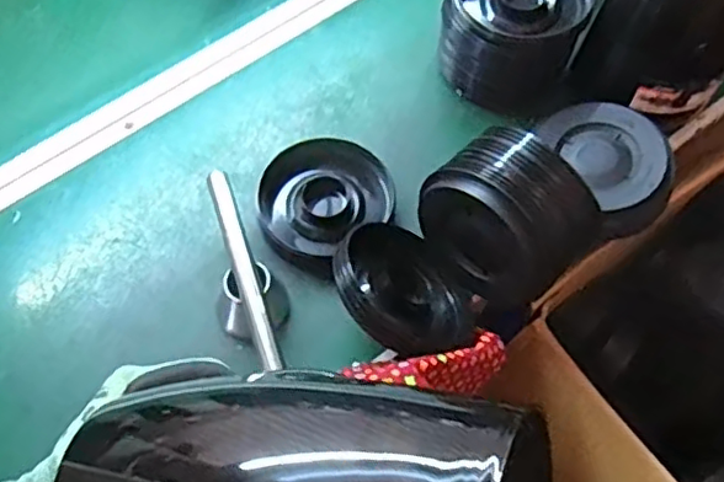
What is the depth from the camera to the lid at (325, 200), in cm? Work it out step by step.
Edges: (325, 138), (325, 278)
Physical size across the view ≈ 12.9 cm
Apparent size = 278 − 138 = 140 px
Focal length ≈ 710 px
Depth = focal length × physical size ÷ apparent size = 710 × 12.9 ÷ 140 = 65.4 cm
